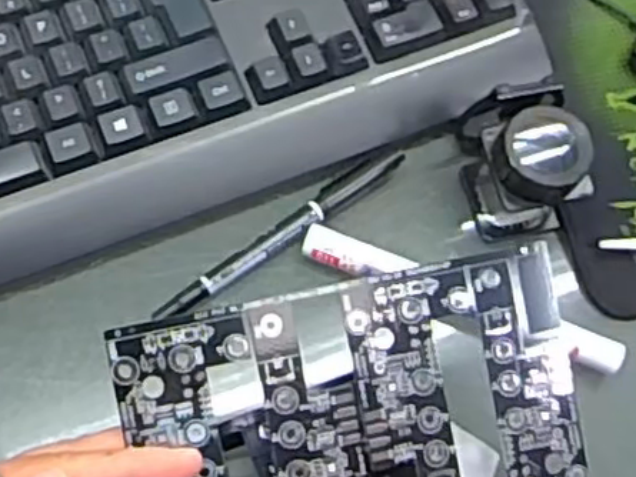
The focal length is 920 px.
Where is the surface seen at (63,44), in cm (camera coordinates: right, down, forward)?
(-11.5, -8.7, 40.7)

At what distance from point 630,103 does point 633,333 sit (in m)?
0.120

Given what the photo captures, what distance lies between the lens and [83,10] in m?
0.414

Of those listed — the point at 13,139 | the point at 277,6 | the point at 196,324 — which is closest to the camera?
the point at 196,324

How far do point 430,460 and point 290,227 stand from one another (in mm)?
127

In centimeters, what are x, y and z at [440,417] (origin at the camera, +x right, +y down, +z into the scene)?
(4.4, 6.5, 33.6)

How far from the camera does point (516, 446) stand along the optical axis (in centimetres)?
34.4

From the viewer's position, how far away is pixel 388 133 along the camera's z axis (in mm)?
441

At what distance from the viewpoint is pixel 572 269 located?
430 mm

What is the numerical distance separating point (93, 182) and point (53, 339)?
2.81 inches

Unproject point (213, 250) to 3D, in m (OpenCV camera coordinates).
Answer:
(-0.047, 0.006, 0.408)

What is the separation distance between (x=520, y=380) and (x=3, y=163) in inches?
9.08

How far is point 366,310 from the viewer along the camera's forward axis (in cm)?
33.1

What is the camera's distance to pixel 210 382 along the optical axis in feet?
1.037

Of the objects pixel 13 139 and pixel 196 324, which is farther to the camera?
pixel 13 139

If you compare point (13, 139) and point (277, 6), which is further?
point (277, 6)

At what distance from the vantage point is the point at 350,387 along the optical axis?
0.328 metres

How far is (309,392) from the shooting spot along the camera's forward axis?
12.76 inches

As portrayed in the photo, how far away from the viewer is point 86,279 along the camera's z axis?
403 mm

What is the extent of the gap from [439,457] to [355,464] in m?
0.032

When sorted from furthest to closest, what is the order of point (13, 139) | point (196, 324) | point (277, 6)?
point (277, 6) → point (13, 139) → point (196, 324)

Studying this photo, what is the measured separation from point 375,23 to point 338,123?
50 mm

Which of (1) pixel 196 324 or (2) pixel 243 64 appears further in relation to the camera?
(2) pixel 243 64
